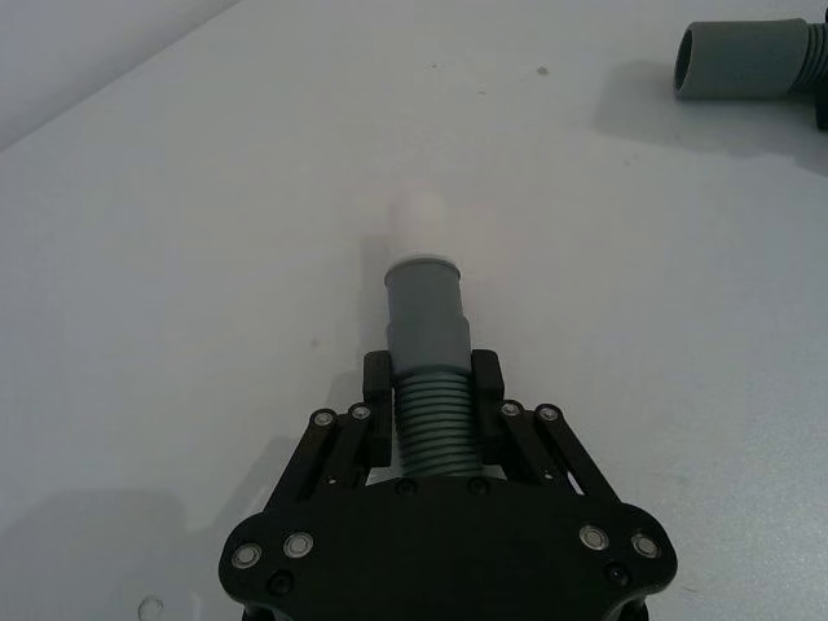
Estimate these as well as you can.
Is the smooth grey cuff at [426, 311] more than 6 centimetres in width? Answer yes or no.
no

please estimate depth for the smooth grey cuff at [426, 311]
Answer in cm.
approx. 16.2 centimetres

